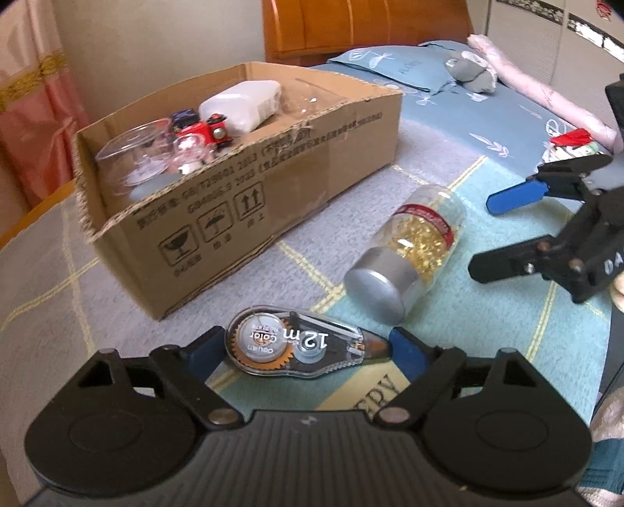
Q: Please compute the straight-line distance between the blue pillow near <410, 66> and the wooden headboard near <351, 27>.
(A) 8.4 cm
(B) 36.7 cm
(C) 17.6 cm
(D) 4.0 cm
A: B
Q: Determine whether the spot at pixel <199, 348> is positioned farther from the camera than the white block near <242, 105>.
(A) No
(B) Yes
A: A
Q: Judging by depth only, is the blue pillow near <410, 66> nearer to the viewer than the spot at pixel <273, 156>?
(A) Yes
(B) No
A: B
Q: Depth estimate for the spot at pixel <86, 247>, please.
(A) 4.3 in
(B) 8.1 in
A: B
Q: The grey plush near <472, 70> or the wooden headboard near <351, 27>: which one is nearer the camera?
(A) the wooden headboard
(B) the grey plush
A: B
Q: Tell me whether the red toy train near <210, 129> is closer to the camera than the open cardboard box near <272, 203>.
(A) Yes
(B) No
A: B
